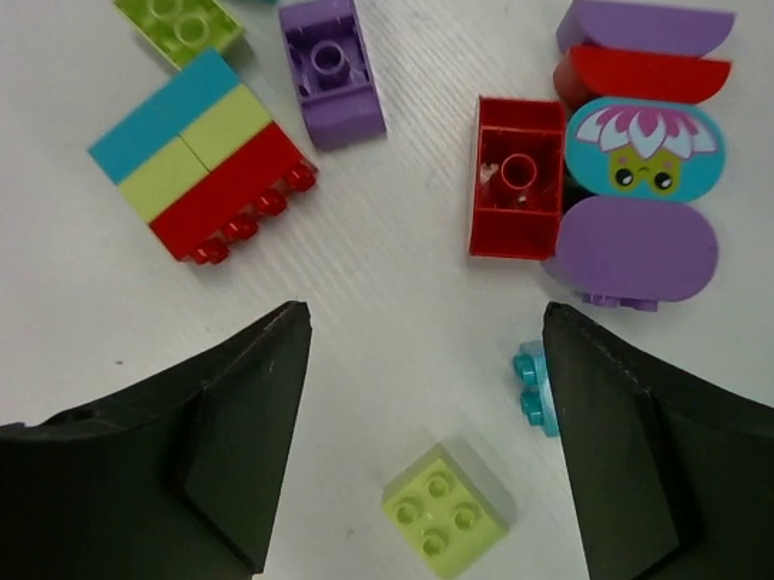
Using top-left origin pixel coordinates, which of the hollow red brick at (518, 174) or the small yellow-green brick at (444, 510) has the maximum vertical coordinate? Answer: the small yellow-green brick
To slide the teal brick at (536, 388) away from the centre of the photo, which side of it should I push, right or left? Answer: left
